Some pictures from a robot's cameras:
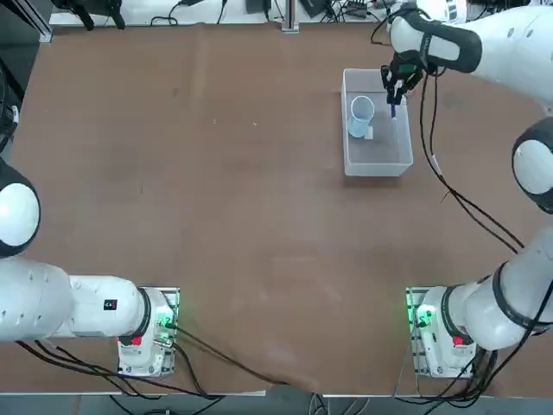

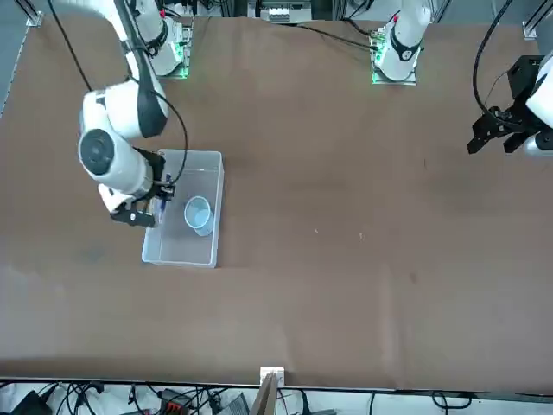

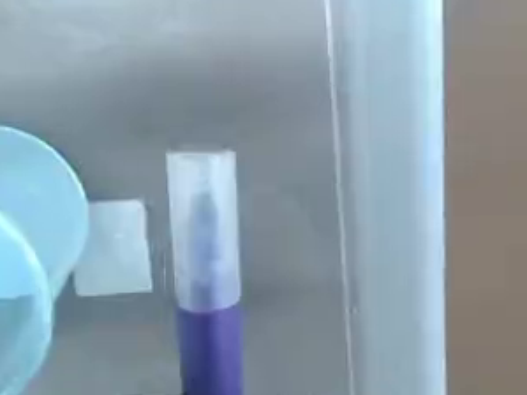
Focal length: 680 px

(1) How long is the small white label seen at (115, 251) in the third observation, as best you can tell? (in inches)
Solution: 1.8
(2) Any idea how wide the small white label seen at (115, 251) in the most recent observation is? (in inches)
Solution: 1.1
